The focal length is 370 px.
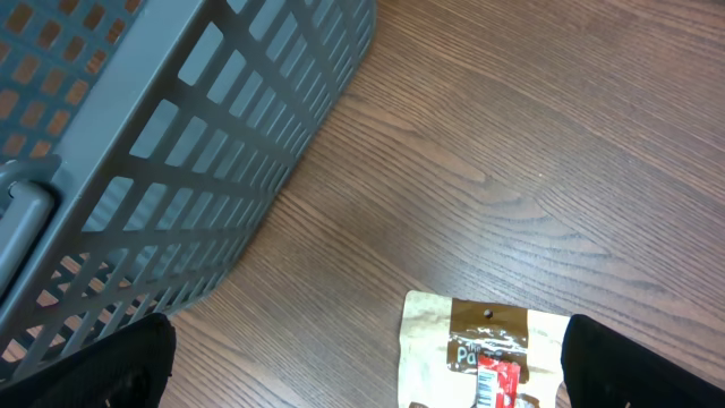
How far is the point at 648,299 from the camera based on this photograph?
1.107 feet

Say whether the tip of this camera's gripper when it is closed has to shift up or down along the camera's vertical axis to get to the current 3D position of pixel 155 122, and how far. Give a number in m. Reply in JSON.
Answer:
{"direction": "up", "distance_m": 0.068}

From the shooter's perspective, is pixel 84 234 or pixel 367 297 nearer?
pixel 84 234

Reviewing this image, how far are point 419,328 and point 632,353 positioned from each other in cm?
29.3

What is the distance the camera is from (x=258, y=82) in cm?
21.3

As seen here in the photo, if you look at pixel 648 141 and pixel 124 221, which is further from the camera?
pixel 648 141

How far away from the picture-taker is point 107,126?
127 mm

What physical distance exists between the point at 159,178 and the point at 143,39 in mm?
63

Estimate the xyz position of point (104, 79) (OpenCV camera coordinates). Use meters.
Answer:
(-0.092, -0.044, 0.129)

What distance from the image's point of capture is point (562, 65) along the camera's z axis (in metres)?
0.37

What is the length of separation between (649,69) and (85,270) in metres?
0.47

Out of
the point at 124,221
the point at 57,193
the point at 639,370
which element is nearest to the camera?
the point at 639,370

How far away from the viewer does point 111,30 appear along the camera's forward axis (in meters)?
0.32

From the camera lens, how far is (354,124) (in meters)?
0.39

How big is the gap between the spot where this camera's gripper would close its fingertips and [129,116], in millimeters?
108

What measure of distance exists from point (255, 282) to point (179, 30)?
29.7 centimetres

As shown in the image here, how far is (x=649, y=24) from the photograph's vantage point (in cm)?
36.0

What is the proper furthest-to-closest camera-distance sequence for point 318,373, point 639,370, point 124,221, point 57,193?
point 318,373 → point 124,221 → point 57,193 → point 639,370

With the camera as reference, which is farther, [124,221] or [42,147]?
[42,147]

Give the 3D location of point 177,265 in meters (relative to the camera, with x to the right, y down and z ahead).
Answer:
(-0.124, 0.040, 0.241)

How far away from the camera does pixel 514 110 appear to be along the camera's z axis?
36.9 cm

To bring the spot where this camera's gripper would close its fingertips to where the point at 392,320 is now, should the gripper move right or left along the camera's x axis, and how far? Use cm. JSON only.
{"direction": "right", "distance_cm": 2.9}

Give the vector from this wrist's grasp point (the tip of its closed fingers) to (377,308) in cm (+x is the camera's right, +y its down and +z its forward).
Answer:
(1.4, 6.9, 27.0)

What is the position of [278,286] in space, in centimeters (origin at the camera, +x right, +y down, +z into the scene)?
(-8.9, 8.4, 38.0)

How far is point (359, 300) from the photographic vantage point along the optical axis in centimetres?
36.9

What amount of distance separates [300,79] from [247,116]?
6.2 cm

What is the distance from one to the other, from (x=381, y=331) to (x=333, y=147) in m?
0.19
